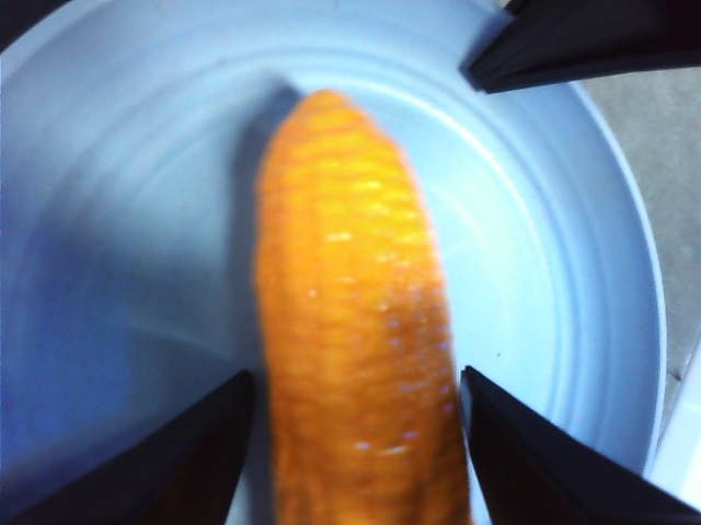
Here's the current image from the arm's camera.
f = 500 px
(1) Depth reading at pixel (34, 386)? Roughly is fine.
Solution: Estimated at 109 millimetres.
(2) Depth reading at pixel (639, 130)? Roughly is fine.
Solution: Estimated at 263 millimetres.
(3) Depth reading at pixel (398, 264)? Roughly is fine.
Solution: Estimated at 108 millimetres.
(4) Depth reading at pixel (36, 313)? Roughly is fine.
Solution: Estimated at 110 millimetres.
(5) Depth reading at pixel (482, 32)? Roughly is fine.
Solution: Estimated at 147 millimetres.
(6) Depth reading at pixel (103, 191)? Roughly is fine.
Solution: Estimated at 118 millimetres.
